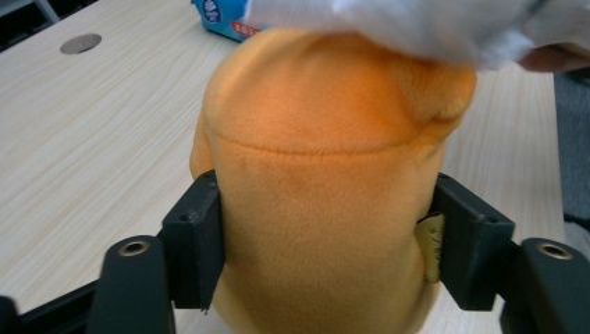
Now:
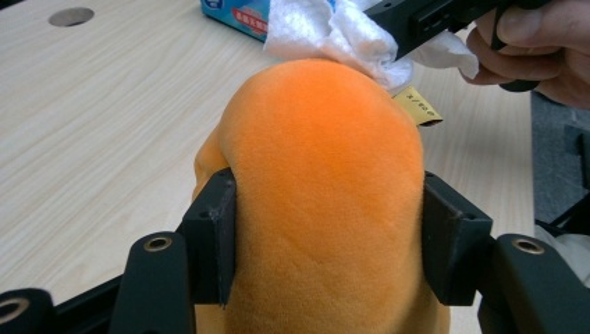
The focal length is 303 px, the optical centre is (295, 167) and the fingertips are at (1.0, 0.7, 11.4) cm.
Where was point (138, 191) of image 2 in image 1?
[141, 213]
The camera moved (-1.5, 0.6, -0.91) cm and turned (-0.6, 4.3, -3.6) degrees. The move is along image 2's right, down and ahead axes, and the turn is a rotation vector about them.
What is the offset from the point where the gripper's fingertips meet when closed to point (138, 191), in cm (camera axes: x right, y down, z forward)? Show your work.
Match in image 1: (141, 213)
Lens distortion: small
Without the rotation = (141, 213) rotated by (0.6, -4.3, 3.6) degrees = (109, 201)
Parallax in x = 109 - 138 = -29 px
Pixels from centre = 109 - 295 = -186 px
Depth = (focal length × move right - pixels from centre × move ahead) / parallax = (303 × (-1.5) - (-186) × (-0.91)) / (-29) = (-454.5 - 169.26) / (-29) = -623.76 / (-29) = 21.5 cm
Right of the camera = (x - centre x) × depth / focal length = (138 - 295) × 21.5 / 303 = -11.1 cm
Down from the camera = (y - centre y) × depth / focal length = (191 - 167) × 21.5 / 303 = 1.7 cm
Offset = (right, down, depth) - fingertips = (-11.1, 1.7, 21.5) - (1.0, 0.7, 11.4) = (-12.1, 1.0, 10.1) cm
Would closing now pinch that exact spot? no
